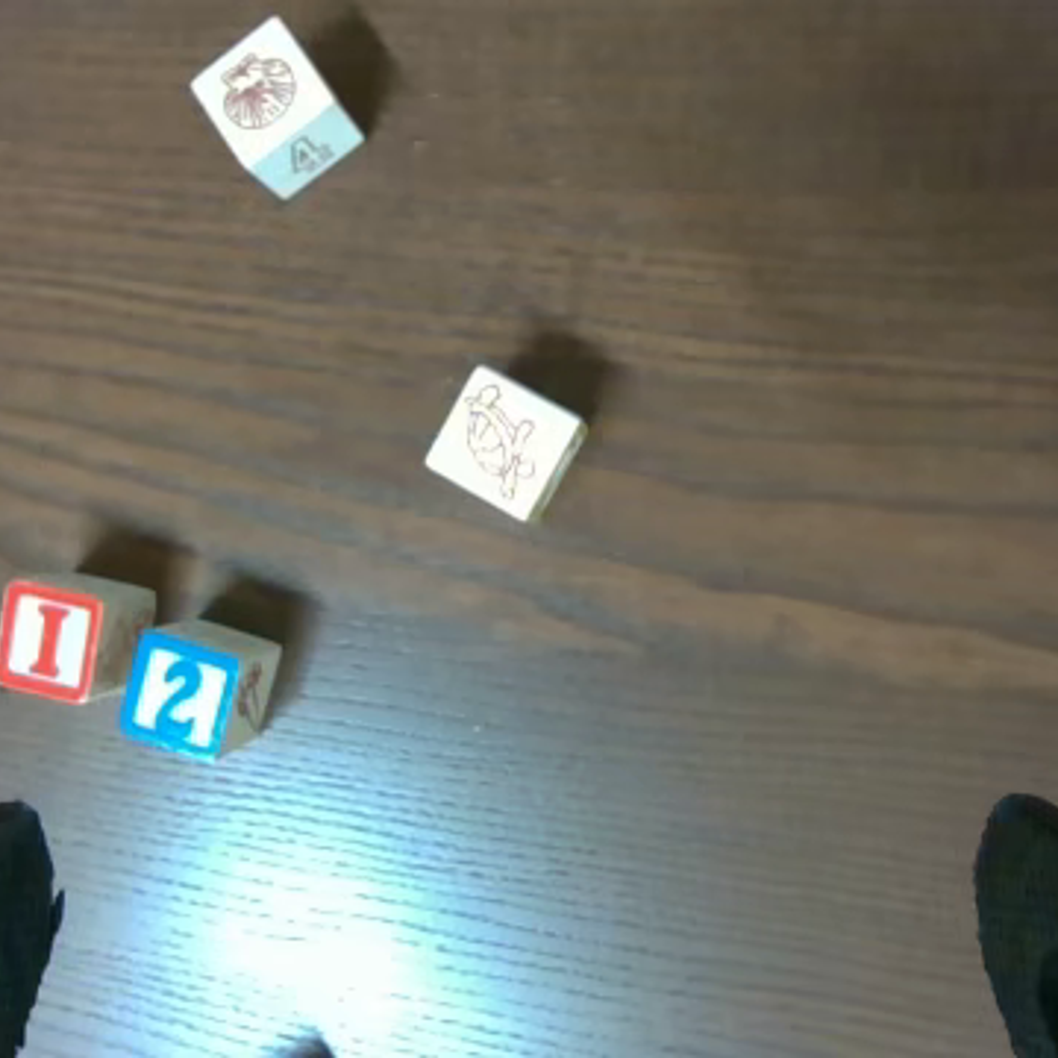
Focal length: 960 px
> In which direction, leftward or rightward from the camera, would a sideways sweep of the blue-lettered block @ 204,665 bring it into contact with the white block @ 512,436?
Rightward
> If my eyes are on the blue-lettered block @ 204,665 and I'm where the camera is, should I glance right or left to spot the white block @ 512,436?
Right
